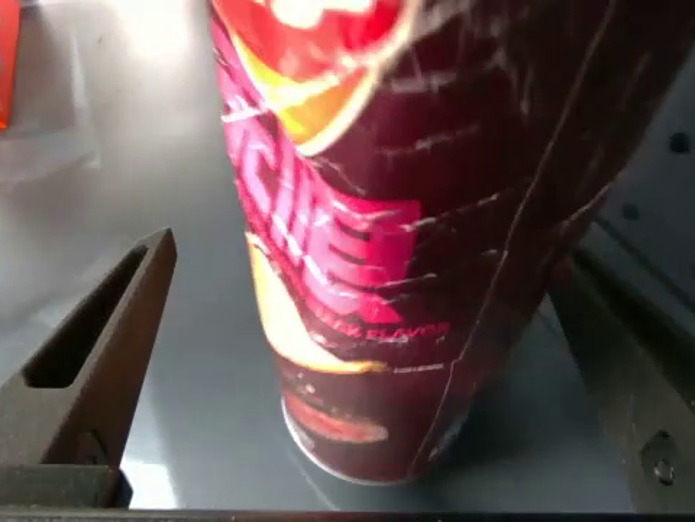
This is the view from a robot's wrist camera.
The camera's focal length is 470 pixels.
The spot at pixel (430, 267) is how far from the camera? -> The camera is 2.4 in from the spot at pixel (430, 267).
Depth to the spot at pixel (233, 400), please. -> Somewhere near 7.2 in.
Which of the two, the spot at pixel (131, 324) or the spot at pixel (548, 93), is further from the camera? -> The spot at pixel (131, 324) is the farther one.
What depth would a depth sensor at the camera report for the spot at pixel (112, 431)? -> Approximately 3.3 in.
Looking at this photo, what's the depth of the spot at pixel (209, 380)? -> 7.4 in.
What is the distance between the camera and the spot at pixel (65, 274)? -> The depth is 8.8 in.
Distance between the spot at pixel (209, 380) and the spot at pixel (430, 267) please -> I'd say 5.9 in.
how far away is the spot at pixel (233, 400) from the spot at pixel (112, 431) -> It comes to 4.0 in.
